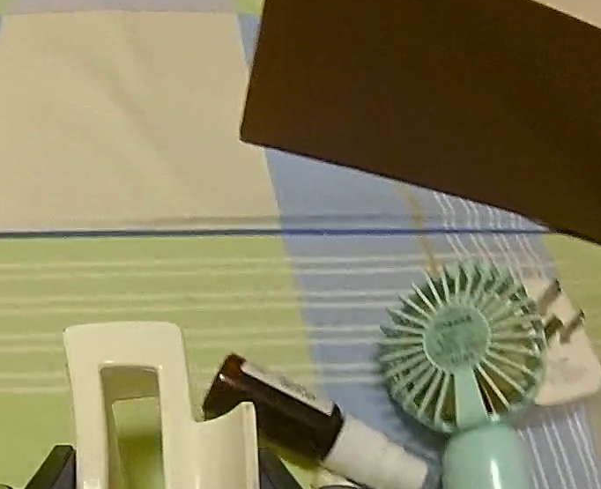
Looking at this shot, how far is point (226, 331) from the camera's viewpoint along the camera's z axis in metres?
0.261

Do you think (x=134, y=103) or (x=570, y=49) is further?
(x=134, y=103)

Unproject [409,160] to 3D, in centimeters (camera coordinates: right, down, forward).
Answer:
(5.5, -4.2, 32.5)

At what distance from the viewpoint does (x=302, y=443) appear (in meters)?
0.221

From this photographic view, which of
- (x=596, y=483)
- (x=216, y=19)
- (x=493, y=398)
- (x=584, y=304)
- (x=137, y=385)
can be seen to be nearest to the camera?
(x=137, y=385)

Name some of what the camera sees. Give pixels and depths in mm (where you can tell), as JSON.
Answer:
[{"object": "clip", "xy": [161, 474]}, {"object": "cloth", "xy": [7, 139], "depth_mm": 296}, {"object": "box", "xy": [518, 130], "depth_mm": 300}]

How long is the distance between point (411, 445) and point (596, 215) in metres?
0.174

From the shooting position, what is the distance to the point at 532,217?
1.124ft

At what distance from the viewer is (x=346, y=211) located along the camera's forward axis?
316mm

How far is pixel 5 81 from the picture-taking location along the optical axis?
1.053ft

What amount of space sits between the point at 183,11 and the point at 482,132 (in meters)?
0.200

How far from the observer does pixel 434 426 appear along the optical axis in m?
0.234

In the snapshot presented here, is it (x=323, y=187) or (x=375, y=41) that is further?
(x=323, y=187)

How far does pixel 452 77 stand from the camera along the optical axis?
0.283 m

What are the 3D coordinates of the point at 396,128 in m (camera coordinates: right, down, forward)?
(0.047, -0.055, 0.309)

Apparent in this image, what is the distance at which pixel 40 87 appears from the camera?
0.323 meters

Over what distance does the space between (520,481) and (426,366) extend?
0.054 meters

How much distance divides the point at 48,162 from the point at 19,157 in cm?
1.5
